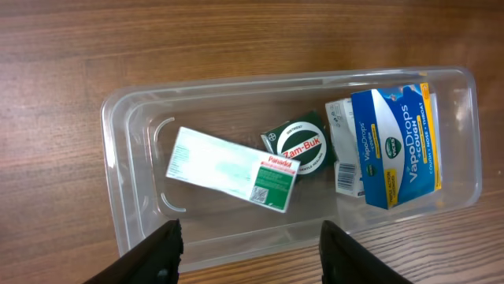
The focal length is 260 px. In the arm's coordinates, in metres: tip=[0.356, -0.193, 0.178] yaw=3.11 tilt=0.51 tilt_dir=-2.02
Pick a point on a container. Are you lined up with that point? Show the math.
Container: at (235, 107)
Where the gripper would land: (213, 176)
Offset right in the image ≈ 0.023 m
Offset up in the image ≈ 0.075 m
Image right, in the arm's axes = (cos(yaw), sin(yaw)) = (cos(3.11), sin(3.11)) = (-1.000, 0.032)
Image up, in the arm's axes = (-sin(yaw), cos(yaw)) = (-0.032, -1.000)
Move = offset right × image right + offset up × image up = 0.023 × (-1.000, 0.032) + 0.075 × (-0.032, -1.000) = (-0.025, -0.074) m
New position = tip + move = (0.356, -0.193) + (-0.025, -0.074) = (0.331, -0.267) m
Length of the move = √((-0.025)² + (-0.074)²) = 0.078 m
Lined up (within 0.02 m)? 0.078 ≥ 0.02, so no
